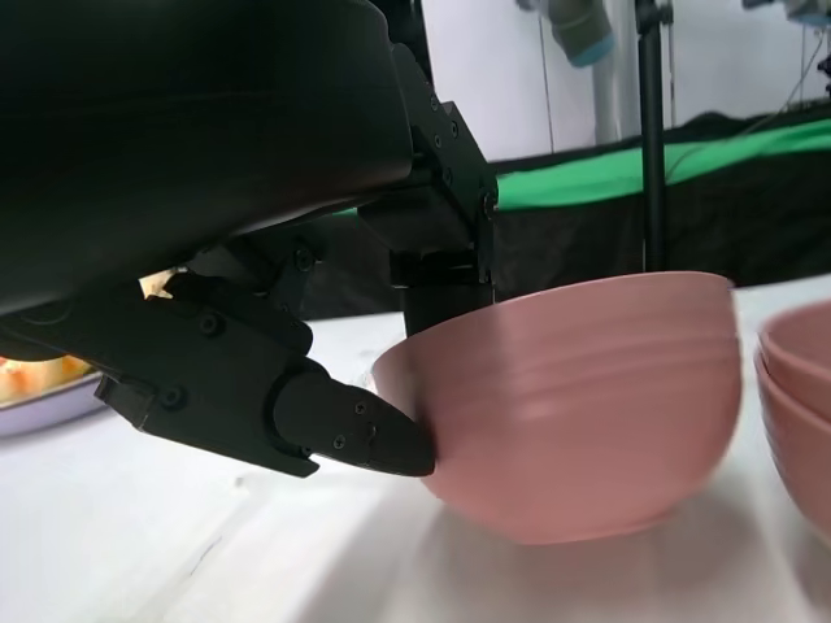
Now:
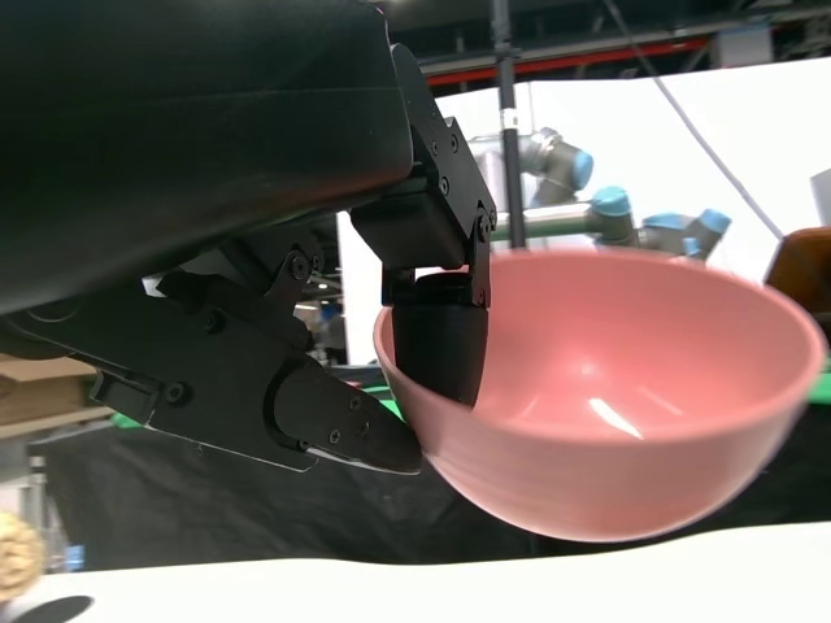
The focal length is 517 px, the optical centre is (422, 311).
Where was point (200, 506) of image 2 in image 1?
[319, 285]
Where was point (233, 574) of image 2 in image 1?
[355, 322]
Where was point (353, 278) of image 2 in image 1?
[444, 72]
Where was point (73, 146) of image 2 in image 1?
on the gripper
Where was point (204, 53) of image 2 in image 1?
on the gripper
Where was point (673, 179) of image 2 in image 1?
out of view
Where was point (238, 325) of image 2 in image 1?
on the gripper
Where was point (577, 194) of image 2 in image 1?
out of view
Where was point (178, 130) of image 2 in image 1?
on the gripper
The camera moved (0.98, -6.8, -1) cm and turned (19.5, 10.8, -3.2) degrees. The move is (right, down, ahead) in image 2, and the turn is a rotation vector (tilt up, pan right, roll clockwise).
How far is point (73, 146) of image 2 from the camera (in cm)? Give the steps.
Match in image 1: it moves with the camera, so can't triangulate
Estimated depth ≈ 4.9 cm
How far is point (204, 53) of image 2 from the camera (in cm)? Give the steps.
Match in image 1: it moves with the camera, so can't triangulate
Estimated depth ≈ 5.9 cm
